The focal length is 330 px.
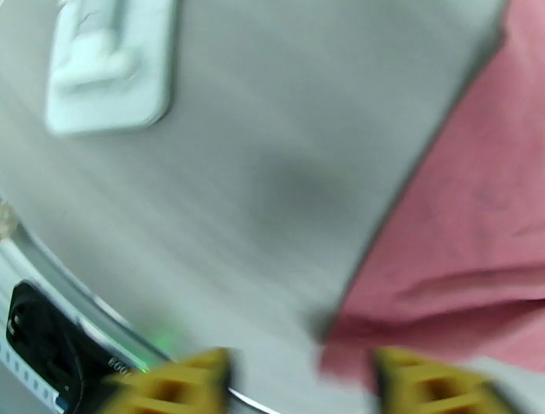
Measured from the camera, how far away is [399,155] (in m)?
0.140

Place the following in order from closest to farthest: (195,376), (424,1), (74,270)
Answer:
(195,376) < (424,1) < (74,270)

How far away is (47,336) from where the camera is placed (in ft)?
0.489

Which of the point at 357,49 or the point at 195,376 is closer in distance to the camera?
the point at 195,376

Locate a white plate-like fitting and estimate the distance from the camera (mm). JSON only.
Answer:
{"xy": [112, 63], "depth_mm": 115}

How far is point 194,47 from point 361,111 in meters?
0.081

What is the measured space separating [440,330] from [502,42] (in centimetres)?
16.7

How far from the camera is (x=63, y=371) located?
135mm

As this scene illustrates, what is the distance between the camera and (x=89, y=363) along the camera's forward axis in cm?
14.4

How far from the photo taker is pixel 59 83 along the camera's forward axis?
0.112 meters

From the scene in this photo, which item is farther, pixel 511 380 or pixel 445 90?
pixel 511 380

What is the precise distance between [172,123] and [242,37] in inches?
1.93

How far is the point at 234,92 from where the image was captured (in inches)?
5.32

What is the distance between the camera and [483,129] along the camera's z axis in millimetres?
136

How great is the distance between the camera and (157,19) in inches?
4.62

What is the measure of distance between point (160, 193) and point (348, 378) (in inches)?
5.38

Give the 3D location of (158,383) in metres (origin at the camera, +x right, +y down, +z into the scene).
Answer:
(-0.030, 0.045, 0.071)

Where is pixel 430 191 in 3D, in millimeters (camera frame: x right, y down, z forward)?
(74, -7, 141)
